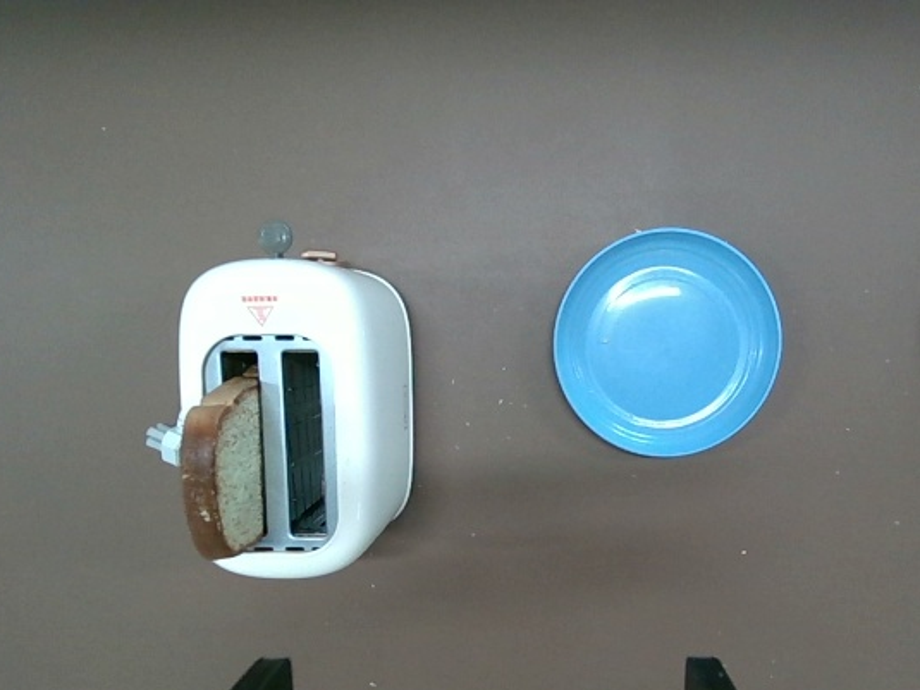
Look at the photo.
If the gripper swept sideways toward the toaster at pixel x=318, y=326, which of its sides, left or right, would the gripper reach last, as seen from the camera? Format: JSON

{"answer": "left"}

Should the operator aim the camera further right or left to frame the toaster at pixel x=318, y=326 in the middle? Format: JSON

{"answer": "left"}

